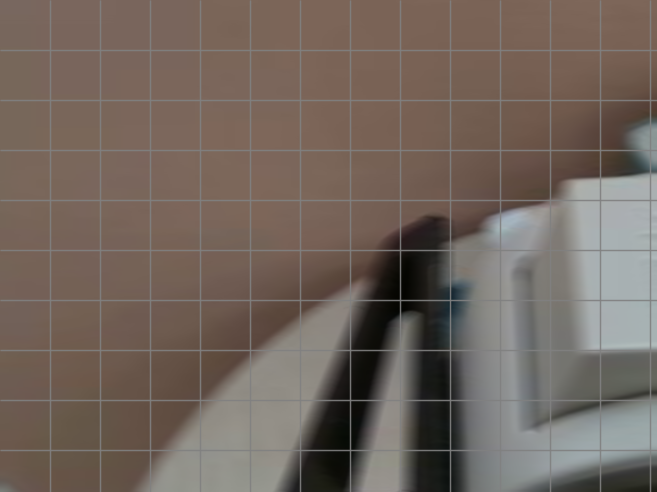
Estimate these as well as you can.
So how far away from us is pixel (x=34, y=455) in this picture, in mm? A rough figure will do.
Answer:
741
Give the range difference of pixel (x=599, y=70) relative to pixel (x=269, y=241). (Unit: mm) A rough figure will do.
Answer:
-81
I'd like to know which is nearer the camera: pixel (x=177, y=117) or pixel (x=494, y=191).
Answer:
pixel (x=177, y=117)
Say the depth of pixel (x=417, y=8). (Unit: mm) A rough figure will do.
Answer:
452
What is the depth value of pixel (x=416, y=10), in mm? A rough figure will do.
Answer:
453
